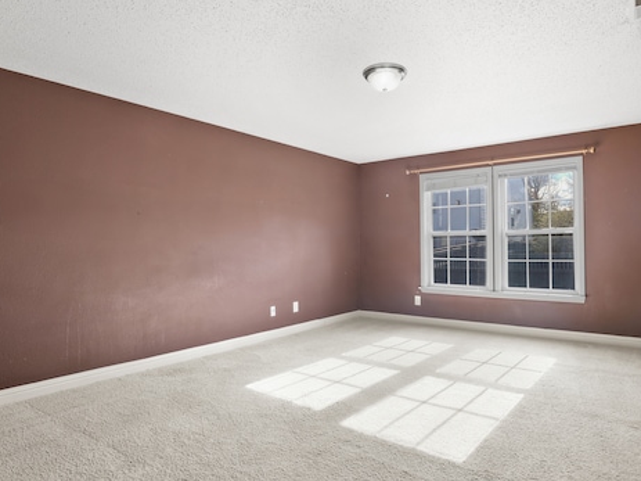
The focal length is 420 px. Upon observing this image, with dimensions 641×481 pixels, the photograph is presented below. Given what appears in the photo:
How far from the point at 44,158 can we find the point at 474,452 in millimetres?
3528

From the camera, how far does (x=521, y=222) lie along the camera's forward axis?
197 inches

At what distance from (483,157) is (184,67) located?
3713 mm

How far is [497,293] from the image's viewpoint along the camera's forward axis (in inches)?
199

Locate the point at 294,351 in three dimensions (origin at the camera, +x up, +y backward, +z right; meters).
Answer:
(-1.12, -4.34, -0.26)

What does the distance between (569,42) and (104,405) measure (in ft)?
12.7

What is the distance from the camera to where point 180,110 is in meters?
4.00

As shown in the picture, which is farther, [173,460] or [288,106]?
[288,106]

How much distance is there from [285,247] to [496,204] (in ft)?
8.70

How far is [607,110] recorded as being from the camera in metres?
3.77

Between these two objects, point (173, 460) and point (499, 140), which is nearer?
point (173, 460)

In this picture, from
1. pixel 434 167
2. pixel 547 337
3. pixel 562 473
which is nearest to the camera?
pixel 562 473

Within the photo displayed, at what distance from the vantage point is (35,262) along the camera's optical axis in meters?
3.23

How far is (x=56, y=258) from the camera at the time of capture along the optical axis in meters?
3.34

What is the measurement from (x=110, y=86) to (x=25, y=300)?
1.73 m

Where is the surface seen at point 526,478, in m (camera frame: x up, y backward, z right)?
(-1.10, -1.93, 0.96)

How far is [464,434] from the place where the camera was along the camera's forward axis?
94.1 inches

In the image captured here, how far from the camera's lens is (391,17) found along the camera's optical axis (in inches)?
89.4

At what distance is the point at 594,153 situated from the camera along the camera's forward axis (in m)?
4.42

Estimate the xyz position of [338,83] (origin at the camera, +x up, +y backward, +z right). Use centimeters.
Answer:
(123, -324, 15)

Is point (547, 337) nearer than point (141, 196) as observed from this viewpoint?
No

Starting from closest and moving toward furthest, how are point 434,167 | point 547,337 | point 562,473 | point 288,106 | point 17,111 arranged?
point 562,473 → point 17,111 → point 288,106 → point 547,337 → point 434,167

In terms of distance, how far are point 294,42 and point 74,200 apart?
217cm
